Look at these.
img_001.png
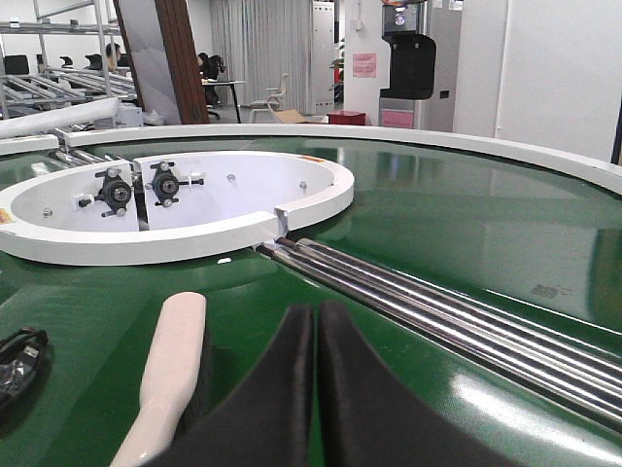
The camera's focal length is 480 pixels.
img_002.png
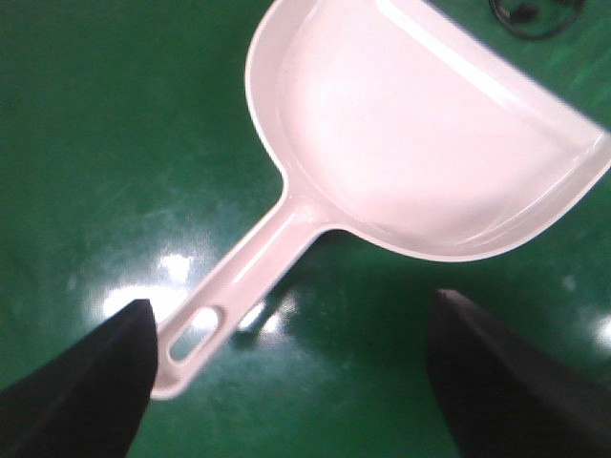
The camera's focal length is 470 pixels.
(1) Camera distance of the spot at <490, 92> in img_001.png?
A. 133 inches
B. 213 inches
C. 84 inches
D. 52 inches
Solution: A
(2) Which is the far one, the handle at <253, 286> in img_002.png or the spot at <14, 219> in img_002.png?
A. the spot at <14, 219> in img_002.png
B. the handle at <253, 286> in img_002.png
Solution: A
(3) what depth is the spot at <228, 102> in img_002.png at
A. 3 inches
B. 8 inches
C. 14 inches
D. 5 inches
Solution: C
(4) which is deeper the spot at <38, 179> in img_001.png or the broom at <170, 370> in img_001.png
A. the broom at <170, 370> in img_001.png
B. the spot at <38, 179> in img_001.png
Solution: B
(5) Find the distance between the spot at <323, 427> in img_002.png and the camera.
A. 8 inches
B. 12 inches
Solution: B
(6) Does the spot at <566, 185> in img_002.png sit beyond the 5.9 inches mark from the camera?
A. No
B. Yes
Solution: B
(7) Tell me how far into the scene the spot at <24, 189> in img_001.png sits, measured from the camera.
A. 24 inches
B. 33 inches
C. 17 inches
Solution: B
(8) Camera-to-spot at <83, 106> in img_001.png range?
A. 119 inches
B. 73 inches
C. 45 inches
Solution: B
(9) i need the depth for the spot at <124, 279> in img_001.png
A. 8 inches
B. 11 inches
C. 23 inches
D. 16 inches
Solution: C
